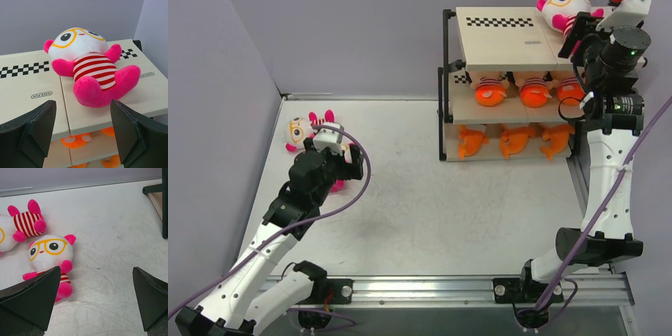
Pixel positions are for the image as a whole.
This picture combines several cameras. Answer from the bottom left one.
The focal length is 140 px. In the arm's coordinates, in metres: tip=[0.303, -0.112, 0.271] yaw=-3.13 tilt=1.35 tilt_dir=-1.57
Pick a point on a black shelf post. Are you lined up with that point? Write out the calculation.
Black shelf post: at (166, 203)
Where the gripper would land if it went straight down: (96, 301)
Gap right in the picture ≈ 0.206 m
Gap up in the picture ≈ 0.277 m
Picture right, in the arm's axes = (cos(yaw), sin(yaw)) = (cos(-3.13), sin(-3.13)) = (-1.000, -0.012)
Picture up, in the arm's axes = (-sin(yaw), cos(yaw)) = (0.012, -1.000)
Move = gap right * picture right + gap up * picture up = 0.206 * (-1.000, -0.012) + 0.277 * (0.012, -1.000) = (-0.203, -0.279) m
Goal = tip + move = (0.303, -0.112) + (-0.203, -0.279) = (0.100, -0.391) m
Length of the move = sqrt((-0.203)^2 + (-0.279)^2) = 0.345 m
Lined up (within 0.02 m)? 0.345 >= 0.02, so no
